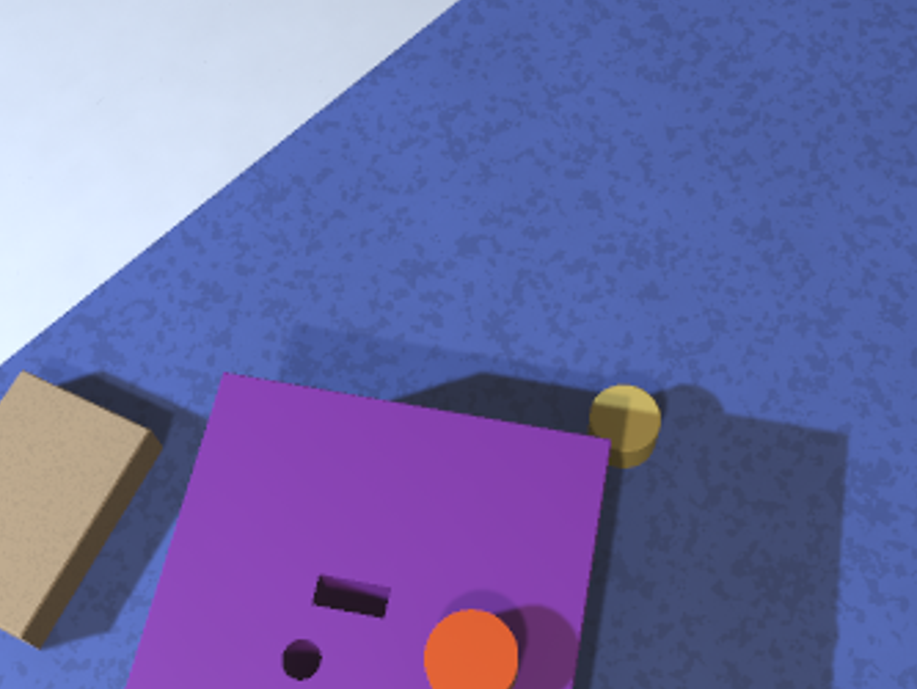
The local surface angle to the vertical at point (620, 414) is 90 degrees.
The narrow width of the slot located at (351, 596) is 1.0 cm.
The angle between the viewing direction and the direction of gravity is 24 degrees.
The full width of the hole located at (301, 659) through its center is 1.3 cm.
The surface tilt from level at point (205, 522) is 0 degrees.
